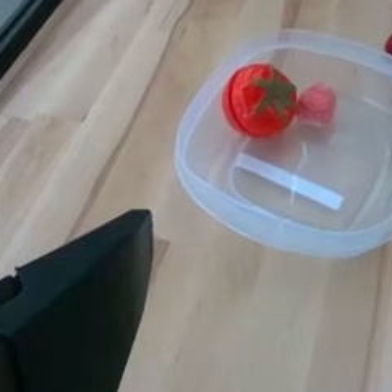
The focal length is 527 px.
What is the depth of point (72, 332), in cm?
7.1
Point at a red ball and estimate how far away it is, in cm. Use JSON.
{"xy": [261, 99], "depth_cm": 37.2}
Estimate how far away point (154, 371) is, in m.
0.310
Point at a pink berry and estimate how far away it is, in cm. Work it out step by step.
Position in the image: (318, 101)
Edges: (317, 84), (317, 125)
Apparent span = 125 − 84 = 41 px
True span ≈ 3.2 cm
Distance from the camera = focal length × true span / apparent span = 527 × 3.2 / 41 = 41.1 cm
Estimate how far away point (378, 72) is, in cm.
45.3
